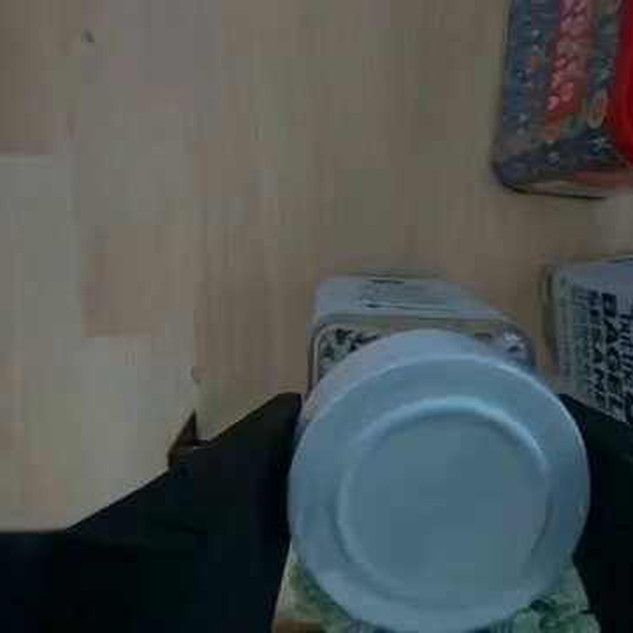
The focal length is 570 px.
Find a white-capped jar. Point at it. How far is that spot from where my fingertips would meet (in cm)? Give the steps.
Where the fingertips would meet: pixel (420, 416), depth ≈ 10.9 cm
White-capped jar: pixel (436, 487), depth ≈ 8.2 cm
Forward = object depth − fingertip depth = 8.2 − 10.9 = -2.7 cm
Right of the fingertips ≈ 0.0 cm
Down from the fingertips ≈ 0.6 cm
Distance = √(forward² + right² + down²) = √((-2.7)² + 0.0² + 0.6²) = 2.8 cm
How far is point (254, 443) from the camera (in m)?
0.081
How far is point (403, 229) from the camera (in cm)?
18.5
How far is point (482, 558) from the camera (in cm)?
8.4
